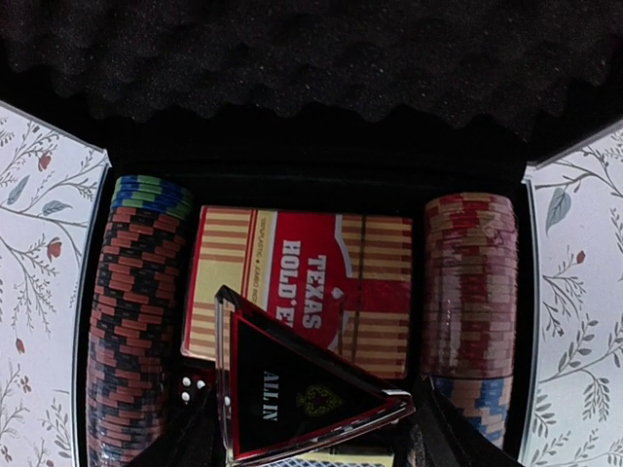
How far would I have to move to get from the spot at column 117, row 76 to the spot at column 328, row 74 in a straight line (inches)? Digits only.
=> 2.9
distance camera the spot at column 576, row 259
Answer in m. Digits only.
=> 0.146
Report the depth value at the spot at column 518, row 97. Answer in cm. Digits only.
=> 9.6
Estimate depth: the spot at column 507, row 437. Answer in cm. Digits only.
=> 9.9
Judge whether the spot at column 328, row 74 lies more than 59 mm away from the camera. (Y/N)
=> Y
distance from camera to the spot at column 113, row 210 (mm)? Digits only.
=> 124
